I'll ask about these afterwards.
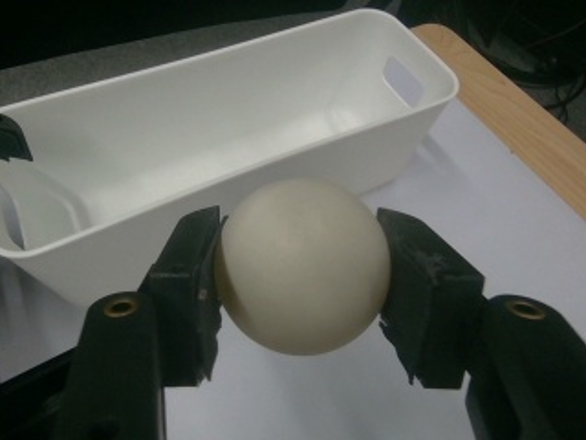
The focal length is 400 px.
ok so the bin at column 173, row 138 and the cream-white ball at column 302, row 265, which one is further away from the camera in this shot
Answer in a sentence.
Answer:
Between the bin at column 173, row 138 and the cream-white ball at column 302, row 265, the one lying at greater depth is the bin.
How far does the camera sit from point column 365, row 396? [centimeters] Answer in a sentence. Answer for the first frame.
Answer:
The z-distance from the camera to point column 365, row 396 is 24.8 cm.
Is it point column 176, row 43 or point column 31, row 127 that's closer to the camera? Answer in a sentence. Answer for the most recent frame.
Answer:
Of point column 176, row 43 and point column 31, row 127, the shallower in depth is point column 31, row 127.
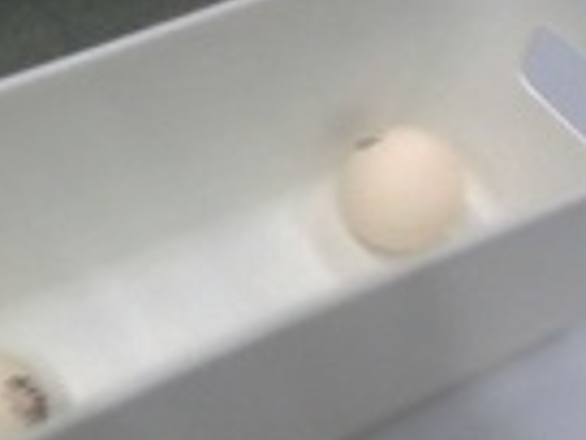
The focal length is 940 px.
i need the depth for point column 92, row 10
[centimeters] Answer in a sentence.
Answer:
In this image, the depth of point column 92, row 10 is roughly 139.1 cm.
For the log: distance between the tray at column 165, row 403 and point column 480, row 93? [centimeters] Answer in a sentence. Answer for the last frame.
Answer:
The actual distance between the tray at column 165, row 403 and point column 480, row 93 is close to 17.7 cm.
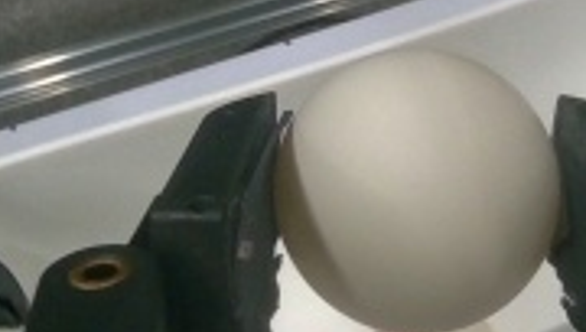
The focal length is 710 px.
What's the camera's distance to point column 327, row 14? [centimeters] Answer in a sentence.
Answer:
In camera coordinates, point column 327, row 14 has a depth of 121.2 cm.
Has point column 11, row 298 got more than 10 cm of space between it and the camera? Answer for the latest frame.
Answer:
yes
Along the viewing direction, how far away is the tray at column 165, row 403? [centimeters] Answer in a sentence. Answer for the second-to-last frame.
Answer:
The distance between the lens and the tray at column 165, row 403 is 18.8 cm.
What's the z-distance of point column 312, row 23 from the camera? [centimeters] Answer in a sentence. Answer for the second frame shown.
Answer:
Along the camera's viewing axis, point column 312, row 23 is 27.8 cm out.
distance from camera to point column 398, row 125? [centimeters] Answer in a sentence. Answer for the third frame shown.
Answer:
Along the camera's viewing axis, point column 398, row 125 is 9.0 cm out.
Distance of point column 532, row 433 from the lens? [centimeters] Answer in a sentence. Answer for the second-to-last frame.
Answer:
The z-distance from the camera to point column 532, row 433 is 29.0 cm.
